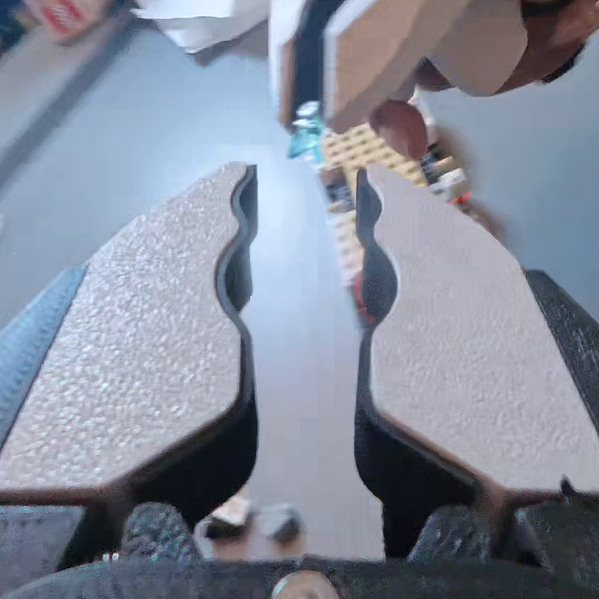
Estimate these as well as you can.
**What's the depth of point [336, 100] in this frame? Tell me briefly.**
Point [336, 100] sits about 0.128 m away.

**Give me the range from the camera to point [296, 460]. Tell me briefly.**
That's 0.237 m.

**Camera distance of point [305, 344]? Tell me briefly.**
It's 0.263 m away.

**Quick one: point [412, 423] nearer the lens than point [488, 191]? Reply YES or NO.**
YES

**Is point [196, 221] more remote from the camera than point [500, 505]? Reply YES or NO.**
YES

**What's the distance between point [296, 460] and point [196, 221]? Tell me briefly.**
About 0.152 m.

